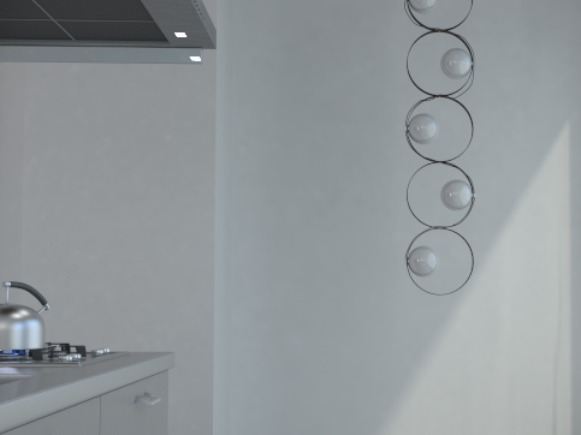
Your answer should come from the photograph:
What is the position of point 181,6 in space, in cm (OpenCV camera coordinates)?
(-34, -67, 345)

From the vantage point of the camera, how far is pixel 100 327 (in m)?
5.24

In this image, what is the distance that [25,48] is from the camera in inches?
159

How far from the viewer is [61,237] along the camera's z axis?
17.3ft

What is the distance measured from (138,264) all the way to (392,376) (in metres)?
1.65

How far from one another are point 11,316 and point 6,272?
2.15 metres

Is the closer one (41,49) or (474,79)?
(41,49)

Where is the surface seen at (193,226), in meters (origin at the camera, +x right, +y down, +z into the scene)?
(-0.47, 0.05, 5.25)

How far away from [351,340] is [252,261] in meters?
0.72

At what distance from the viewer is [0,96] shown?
17.5ft

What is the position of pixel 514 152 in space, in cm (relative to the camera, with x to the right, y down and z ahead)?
(129, -38, 606)

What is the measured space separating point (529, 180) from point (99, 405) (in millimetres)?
3736

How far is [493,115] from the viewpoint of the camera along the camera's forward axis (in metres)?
6.08

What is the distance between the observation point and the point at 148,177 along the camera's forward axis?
5281 mm

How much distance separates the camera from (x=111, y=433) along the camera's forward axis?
3.04 m

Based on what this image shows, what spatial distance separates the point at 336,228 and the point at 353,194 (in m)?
0.22

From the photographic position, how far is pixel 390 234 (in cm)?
606

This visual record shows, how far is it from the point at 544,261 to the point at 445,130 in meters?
0.94

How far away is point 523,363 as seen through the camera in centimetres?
596

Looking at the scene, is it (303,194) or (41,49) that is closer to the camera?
(41,49)
